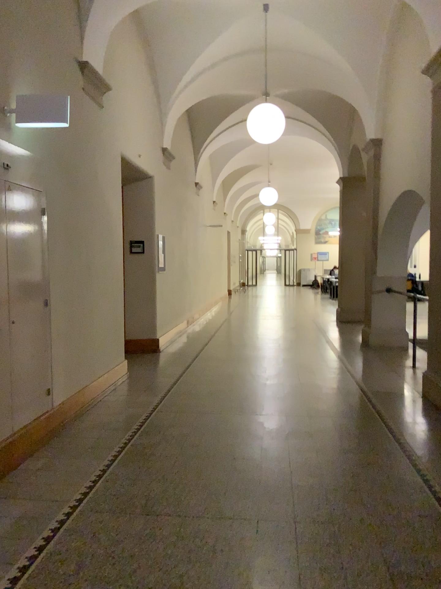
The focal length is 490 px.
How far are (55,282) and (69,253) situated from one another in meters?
0.46

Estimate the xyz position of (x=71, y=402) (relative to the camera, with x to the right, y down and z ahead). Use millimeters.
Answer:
(-1310, 1010, 4301)

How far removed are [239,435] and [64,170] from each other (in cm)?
269

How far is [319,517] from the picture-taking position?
2627 mm

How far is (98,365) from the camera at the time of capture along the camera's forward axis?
4969 mm

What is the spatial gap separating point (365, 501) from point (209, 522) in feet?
3.01

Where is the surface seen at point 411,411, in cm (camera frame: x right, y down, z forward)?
(171, 110, 435)

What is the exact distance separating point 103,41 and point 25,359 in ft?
10.8

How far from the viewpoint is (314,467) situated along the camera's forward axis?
326 centimetres

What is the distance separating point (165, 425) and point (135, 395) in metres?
0.95

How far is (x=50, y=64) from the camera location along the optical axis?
157 inches

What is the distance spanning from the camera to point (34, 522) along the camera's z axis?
8.52 feet

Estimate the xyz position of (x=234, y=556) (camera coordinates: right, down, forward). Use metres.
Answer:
(0.07, 1.26, 2.28)

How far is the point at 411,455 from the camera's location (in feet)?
11.3

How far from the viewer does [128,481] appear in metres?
3.06

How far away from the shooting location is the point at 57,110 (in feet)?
10.9

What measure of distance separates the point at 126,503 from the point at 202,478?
53 centimetres

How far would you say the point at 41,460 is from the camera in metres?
3.42
